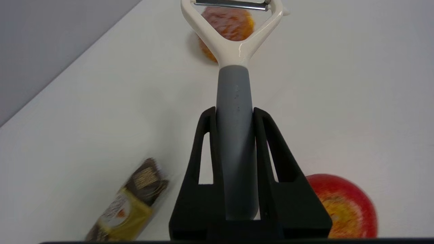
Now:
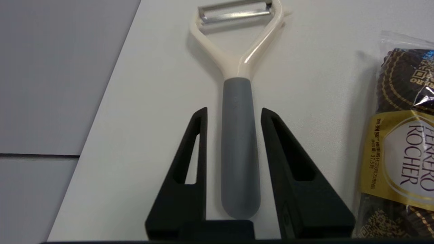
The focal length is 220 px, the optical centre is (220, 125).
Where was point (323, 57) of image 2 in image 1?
[130, 149]
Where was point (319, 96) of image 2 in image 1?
[117, 168]
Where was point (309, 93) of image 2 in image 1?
[114, 164]
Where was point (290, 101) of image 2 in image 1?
[104, 164]
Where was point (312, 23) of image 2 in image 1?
[136, 129]
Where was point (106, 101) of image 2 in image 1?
[15, 117]
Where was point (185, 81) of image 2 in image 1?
[63, 128]
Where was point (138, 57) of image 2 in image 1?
[47, 100]
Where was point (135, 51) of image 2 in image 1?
[47, 95]
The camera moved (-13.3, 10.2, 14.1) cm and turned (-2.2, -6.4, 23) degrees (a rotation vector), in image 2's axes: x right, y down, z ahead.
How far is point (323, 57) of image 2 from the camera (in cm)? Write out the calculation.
In image 1: (130, 149)
Lens distortion: small
With the camera's turn undone = (130, 149) rotated by (2.2, 6.4, -23) degrees = (171, 167)
Parallax in x = 171 − 323 = -152 px
Pixels from centre = 171 − 220 = -49 px
Depth = (focal length × move right − pixels from centre × move ahead) ÷ parallax = (220 × (-13.3) − (-49) × 14.1) ÷ (-152) = (-2926 − (-690.9)) ÷ (-152) = -2235.1 ÷ (-152) = 14.7 cm
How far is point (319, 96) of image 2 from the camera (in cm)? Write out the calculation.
In image 1: (117, 168)
Lens distortion: small
With the camera's turn undone = (117, 168) rotated by (2.2, 6.4, -23) degrees = (168, 188)
Parallax in x = 168 − 319 = -151 px
Pixels from centre = 168 − 220 = -52 px
Depth = (focal length × move right − pixels from centre × move ahead) ÷ parallax = (220 × (-13.3) − (-52) × 14.1) ÷ (-151) = (-2926 − (-733.2)) ÷ (-151) = -2192.8 ÷ (-151) = 14.5 cm
